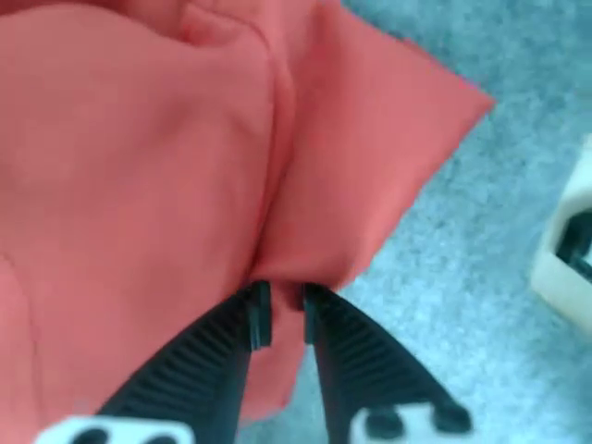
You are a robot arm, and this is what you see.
| range to the point at (564,415) (centimetres) | 16 |
| closer one (the point at (211,409), the point at (561,416)) | point at (211,409) |
| further back: the point at (250,323) or the point at (524,396) | point at (524,396) |
| measured distance the point at (517,375) to the point at (250,323) (centimetres) | 10 |
| the point at (517,375) range from camera (centimetres) | 14 |
| direct distance the point at (211,409)–the point at (561,416) (centimetres) | 15 |
| distance camera to the point at (392,354) (centimetres) | 10 |
